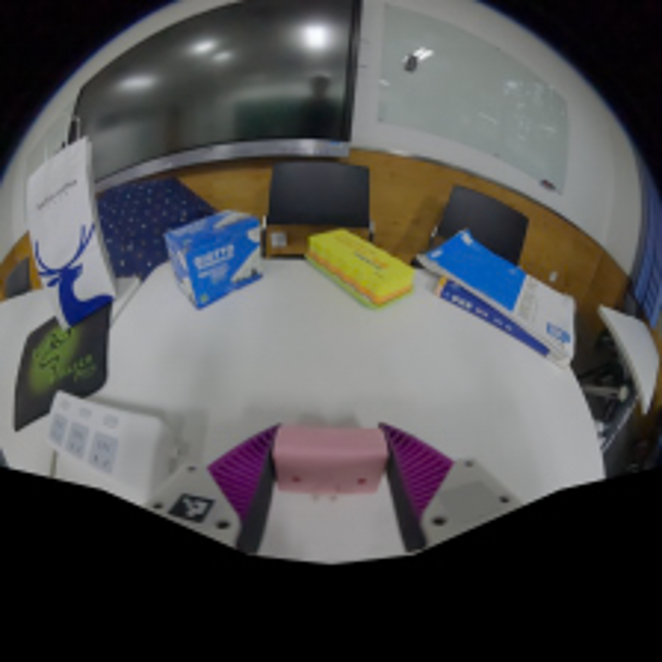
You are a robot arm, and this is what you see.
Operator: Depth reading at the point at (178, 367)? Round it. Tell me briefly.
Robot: Maybe 24 cm.
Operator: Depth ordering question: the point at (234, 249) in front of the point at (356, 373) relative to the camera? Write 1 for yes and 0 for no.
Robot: 0
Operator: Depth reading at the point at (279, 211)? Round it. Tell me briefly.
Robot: Roughly 99 cm.
